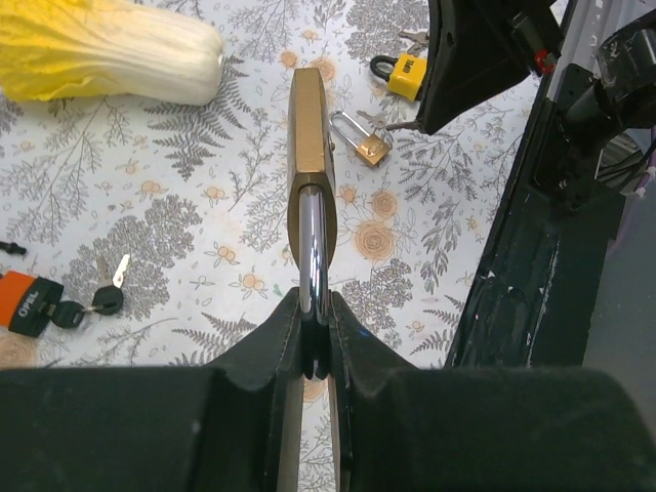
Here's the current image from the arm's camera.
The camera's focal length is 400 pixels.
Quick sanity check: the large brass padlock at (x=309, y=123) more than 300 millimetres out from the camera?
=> No
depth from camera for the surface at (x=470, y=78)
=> 27.5 centimetres
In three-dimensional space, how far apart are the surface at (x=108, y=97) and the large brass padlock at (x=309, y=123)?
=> 36.0 centimetres
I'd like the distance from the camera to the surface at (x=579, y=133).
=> 45.5 centimetres
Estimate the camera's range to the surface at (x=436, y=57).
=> 27.7 centimetres
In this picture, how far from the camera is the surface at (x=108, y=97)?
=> 39.7 centimetres
